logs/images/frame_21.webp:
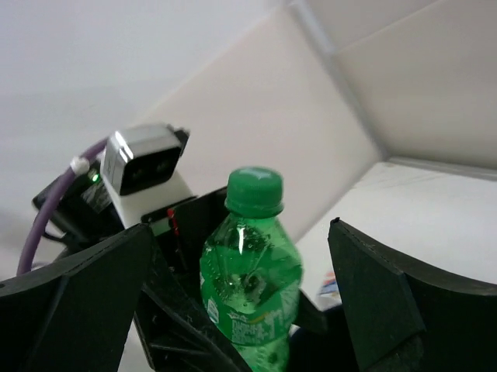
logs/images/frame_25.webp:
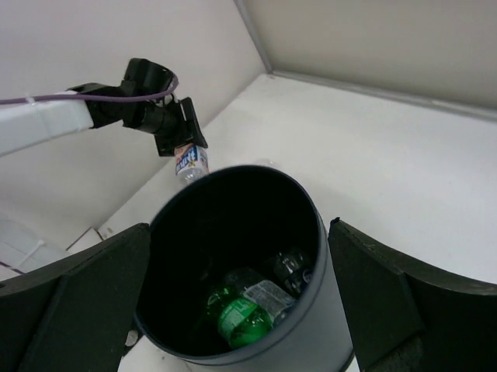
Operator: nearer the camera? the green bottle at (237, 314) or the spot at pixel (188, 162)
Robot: green bottle at (237, 314)
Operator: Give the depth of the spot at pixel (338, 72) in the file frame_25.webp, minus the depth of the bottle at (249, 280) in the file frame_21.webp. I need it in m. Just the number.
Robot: 0.664
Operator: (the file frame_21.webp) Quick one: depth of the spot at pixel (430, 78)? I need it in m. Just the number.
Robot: 0.668
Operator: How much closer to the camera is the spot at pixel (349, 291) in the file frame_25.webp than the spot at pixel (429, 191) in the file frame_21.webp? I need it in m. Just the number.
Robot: 0.629
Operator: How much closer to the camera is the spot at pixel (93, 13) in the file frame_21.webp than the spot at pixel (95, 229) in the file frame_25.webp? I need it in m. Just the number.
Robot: 0.155
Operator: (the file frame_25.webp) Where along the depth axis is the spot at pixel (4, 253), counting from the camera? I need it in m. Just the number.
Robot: 0.438
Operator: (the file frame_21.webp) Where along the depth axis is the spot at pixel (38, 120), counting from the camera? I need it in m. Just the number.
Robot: 0.680
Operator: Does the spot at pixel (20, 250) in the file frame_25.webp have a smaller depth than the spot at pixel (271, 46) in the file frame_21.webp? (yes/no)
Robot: Yes
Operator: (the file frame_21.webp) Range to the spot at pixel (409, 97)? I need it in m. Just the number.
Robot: 0.755
